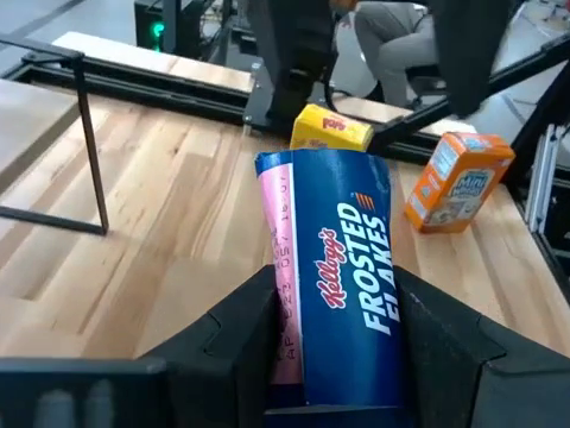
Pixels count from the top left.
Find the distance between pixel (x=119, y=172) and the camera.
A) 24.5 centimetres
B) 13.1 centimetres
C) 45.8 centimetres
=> C
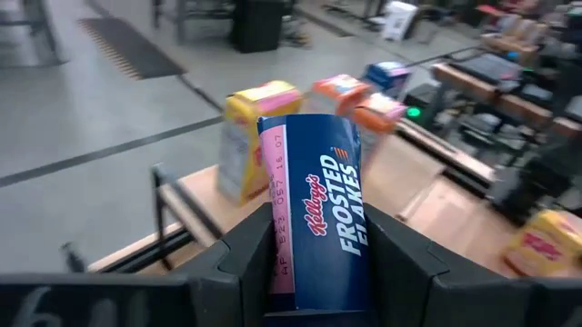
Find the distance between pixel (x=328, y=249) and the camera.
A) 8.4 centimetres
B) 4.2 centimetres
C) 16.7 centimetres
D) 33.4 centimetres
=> A
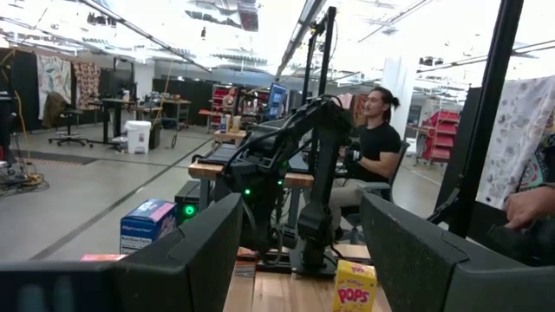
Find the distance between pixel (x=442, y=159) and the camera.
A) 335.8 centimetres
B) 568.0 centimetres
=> B
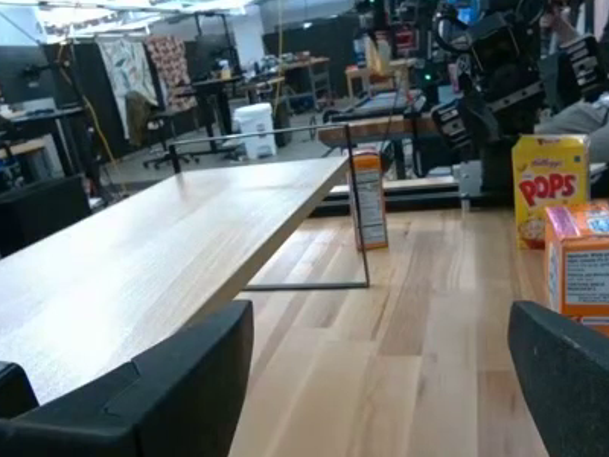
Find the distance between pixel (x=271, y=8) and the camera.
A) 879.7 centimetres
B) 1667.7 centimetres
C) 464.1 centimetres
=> C
